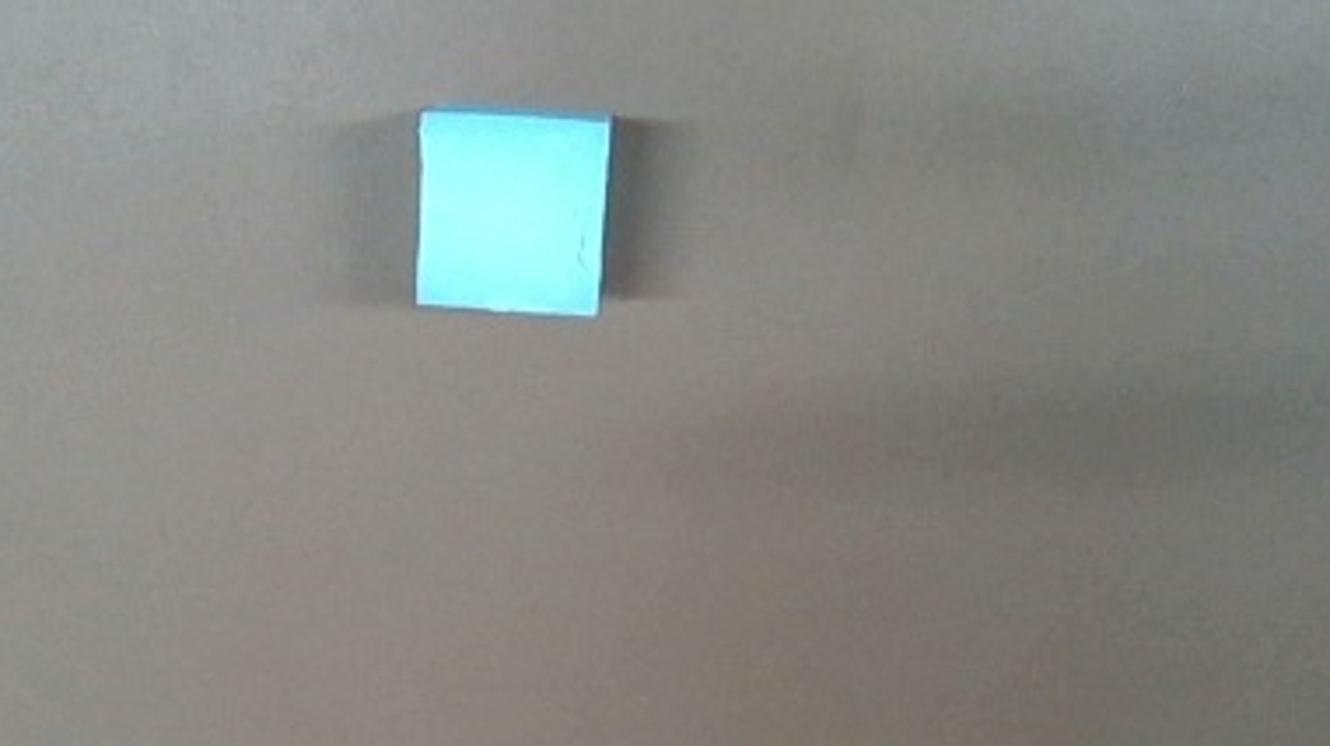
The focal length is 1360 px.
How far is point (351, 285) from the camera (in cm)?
49.4
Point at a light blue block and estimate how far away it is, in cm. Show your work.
Position in the image: (512, 180)
Edges: (507, 308), (517, 112)
Size in pixels = √((517 − 507)² + (308 − 112)²) = 196 px
Physical size ≈ 6.0 cm
Depth = focal length × physical size ÷ size in pixels = 1360 × 6.0 ÷ 196 = 41.6 cm
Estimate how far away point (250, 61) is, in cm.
46.8
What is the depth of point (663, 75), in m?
0.464
